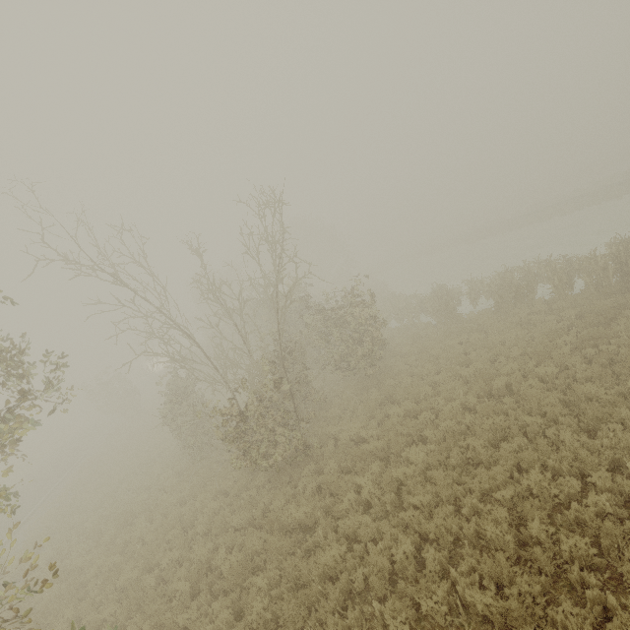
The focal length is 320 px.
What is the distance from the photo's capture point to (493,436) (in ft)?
28.6

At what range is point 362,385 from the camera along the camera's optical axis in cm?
1566

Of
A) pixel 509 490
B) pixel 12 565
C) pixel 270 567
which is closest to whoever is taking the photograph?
pixel 509 490

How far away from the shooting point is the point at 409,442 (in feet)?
34.0

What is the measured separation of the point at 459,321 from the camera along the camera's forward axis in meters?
18.2

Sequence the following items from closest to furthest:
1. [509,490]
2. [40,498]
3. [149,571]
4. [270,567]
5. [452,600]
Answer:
[452,600], [509,490], [270,567], [149,571], [40,498]

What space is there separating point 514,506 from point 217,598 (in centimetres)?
765

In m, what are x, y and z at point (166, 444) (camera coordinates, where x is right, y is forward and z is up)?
(-9.52, 20.23, -8.32)

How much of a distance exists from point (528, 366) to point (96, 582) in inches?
636

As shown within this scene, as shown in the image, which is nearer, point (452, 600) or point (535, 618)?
point (535, 618)

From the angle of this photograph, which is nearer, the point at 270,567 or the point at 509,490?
the point at 509,490

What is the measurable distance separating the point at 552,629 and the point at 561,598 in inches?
24.3

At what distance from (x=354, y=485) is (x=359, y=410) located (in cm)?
418

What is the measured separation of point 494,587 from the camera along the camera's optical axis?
5336 millimetres

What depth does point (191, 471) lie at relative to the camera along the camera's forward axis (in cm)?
1455

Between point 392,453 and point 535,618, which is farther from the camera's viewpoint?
point 392,453

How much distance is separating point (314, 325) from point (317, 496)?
8418 millimetres

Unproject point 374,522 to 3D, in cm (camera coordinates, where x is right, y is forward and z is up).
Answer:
(154, 816, -537)

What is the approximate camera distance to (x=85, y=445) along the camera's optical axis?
31.2 m

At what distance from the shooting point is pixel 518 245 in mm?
34000
